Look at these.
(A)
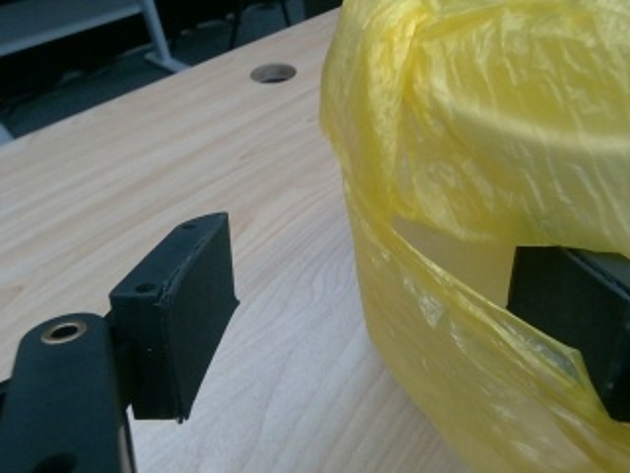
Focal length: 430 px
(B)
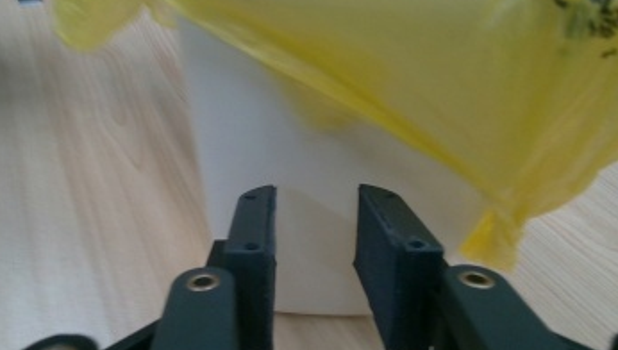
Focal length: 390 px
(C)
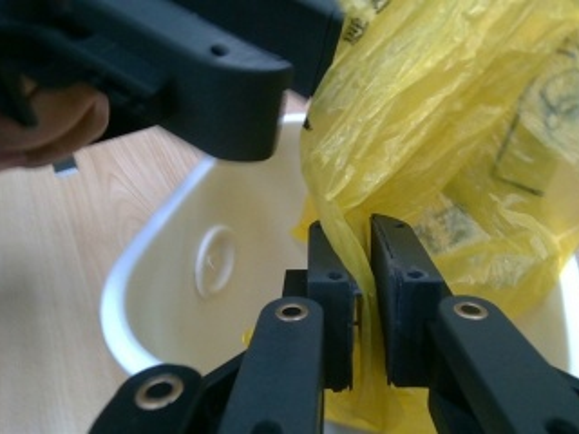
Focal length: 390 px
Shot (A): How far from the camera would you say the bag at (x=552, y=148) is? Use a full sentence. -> From where the picture was taken, the bag at (x=552, y=148) is about 3.4 in away.
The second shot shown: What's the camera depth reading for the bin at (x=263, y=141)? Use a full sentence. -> The distance from the camera to the bin at (x=263, y=141) is 4.7 in.
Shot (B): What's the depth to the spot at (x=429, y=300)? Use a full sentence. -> In camera coordinates, the spot at (x=429, y=300) has a depth of 3.0 in.
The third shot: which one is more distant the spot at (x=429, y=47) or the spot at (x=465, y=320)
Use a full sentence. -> Depth comparison of the spot at (x=429, y=47) and the spot at (x=465, y=320): the farther is the spot at (x=429, y=47).
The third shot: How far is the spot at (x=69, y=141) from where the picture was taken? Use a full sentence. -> The distance between the camera and the spot at (x=69, y=141) comes out to 5.9 in.
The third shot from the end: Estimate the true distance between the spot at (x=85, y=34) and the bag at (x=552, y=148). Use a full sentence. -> The segment joining the spot at (x=85, y=34) and the bag at (x=552, y=148) has a length of 89.2 in.
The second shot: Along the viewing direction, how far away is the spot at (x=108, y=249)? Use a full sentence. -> The spot at (x=108, y=249) has a depth from the camera of 7.8 in.
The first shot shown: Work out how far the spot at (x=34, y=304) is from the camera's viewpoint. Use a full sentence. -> The distance from the camera to the spot at (x=34, y=304) is 10.1 in.
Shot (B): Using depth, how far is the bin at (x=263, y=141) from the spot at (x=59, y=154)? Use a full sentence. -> The segment joining the bin at (x=263, y=141) and the spot at (x=59, y=154) has a length of 7.5 in.
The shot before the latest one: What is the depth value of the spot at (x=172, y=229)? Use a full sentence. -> The camera sees the spot at (x=172, y=229) at a depth of 8.3 in.
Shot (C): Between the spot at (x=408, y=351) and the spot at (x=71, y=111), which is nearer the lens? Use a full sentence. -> In the depth comparison of the spot at (x=71, y=111) and the spot at (x=408, y=351), the closer one is the spot at (x=408, y=351).
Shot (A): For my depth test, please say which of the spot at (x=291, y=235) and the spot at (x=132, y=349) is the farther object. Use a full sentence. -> Seen from the camera, of the spot at (x=291, y=235) and the spot at (x=132, y=349) the further one is the spot at (x=291, y=235).
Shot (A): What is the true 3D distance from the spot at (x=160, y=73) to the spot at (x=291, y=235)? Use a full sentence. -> A straight line from the spot at (x=160, y=73) to the spot at (x=291, y=235) would be 76.5 in long.
